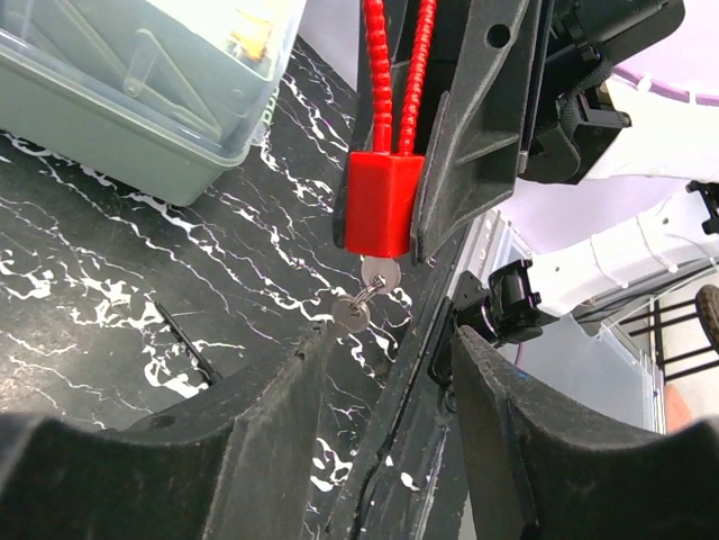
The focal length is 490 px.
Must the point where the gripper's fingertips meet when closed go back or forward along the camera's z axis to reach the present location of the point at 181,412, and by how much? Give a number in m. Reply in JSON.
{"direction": "back", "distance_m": 0.066}

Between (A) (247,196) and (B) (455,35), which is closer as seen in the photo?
(B) (455,35)

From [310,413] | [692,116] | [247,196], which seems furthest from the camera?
[247,196]

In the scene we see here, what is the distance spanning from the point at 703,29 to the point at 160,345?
724 millimetres

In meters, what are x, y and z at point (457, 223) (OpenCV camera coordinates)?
(0.036, -0.017, 0.176)

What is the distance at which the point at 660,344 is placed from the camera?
263.2 cm

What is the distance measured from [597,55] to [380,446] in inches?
16.53

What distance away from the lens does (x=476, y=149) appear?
0.173 metres

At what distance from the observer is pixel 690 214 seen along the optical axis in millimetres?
432

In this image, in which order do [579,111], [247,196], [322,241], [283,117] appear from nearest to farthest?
[579,111] → [247,196] → [322,241] → [283,117]

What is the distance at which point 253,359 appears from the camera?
0.475 metres

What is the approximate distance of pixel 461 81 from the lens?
0.524ft

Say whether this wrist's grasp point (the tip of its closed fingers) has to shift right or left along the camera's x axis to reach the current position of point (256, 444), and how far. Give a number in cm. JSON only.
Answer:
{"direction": "left", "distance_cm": 2.4}

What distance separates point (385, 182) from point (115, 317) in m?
0.354

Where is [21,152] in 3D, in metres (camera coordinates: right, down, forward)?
(-0.286, -0.100, 0.431)

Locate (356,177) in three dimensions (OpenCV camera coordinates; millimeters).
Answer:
(-1, -28, 146)

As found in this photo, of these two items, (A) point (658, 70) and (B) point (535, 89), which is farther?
(A) point (658, 70)

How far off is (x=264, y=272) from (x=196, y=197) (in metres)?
0.103

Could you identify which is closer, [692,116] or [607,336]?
[692,116]

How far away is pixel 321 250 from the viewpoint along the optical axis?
584mm

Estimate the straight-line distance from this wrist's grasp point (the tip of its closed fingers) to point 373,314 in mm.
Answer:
445

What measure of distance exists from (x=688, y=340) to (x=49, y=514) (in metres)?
2.980

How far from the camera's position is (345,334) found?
0.550m

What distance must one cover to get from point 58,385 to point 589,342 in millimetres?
826

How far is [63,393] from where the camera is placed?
0.374m

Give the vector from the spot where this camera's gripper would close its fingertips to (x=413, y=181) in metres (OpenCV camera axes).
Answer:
(0.008, -0.046, 0.000)

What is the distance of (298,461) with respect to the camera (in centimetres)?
11.0
